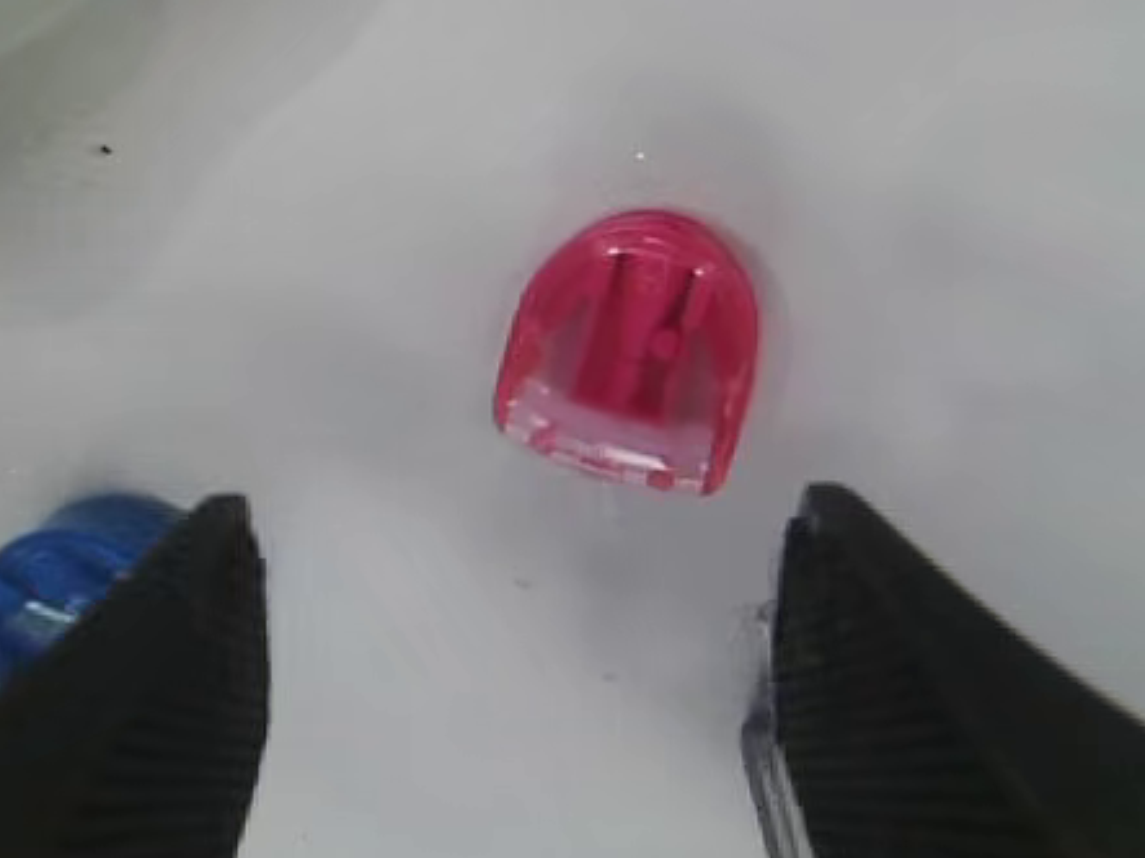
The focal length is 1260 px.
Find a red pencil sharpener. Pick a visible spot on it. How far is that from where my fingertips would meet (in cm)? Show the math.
Where the fingertips would meet: pixel (511, 526), depth ≈ 12.1 cm
Red pencil sharpener: pixel (629, 347), depth ≈ 18.5 cm
Ahead = object depth − fingertip depth = 18.5 − 12.1 = 6.4 cm
Right of the fingertips ≈ 1.7 cm
Down from the fingertips ≈ -1.3 cm
Straight-line distance = √(ahead² + right² + down²) = √(6.4² + 1.7² + (-1.3)²) = 6.7 cm
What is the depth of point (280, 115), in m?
0.208
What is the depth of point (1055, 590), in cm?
19.2
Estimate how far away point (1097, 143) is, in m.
0.183
